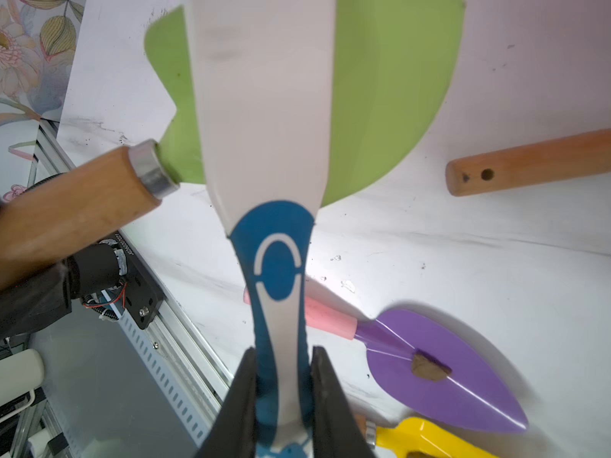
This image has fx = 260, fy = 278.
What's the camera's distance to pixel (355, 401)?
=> 24 cm from the camera.
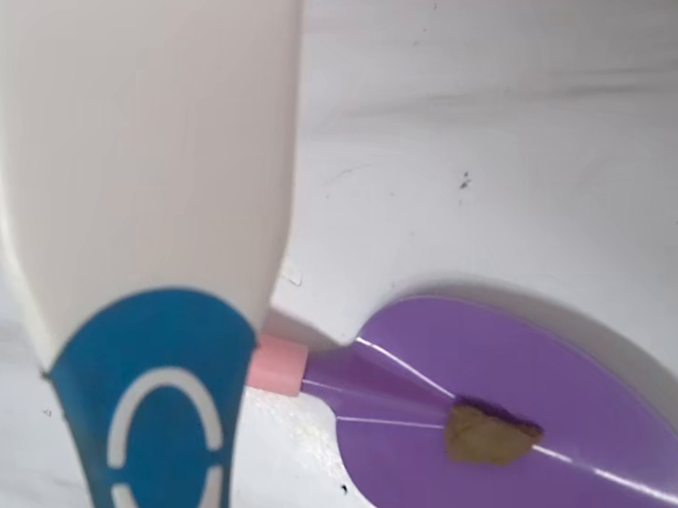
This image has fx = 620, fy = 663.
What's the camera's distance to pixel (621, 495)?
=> 19 cm from the camera.
